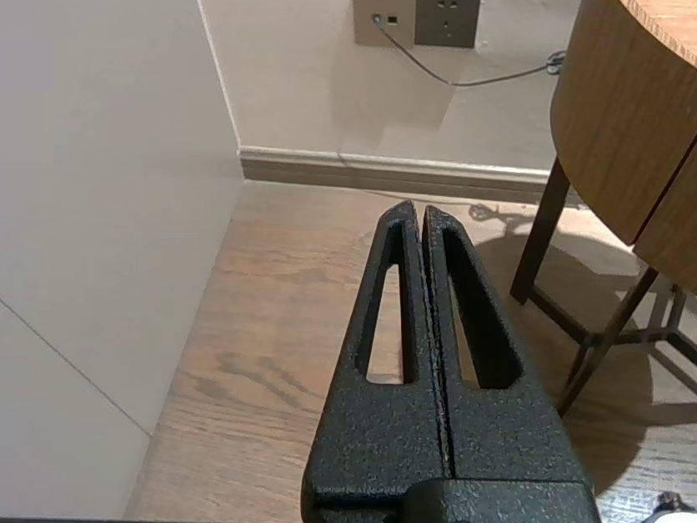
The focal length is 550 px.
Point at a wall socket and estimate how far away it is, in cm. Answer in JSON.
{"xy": [446, 3], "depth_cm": 78.3}
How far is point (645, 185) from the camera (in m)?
0.38
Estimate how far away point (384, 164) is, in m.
1.04
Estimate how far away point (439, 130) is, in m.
0.97
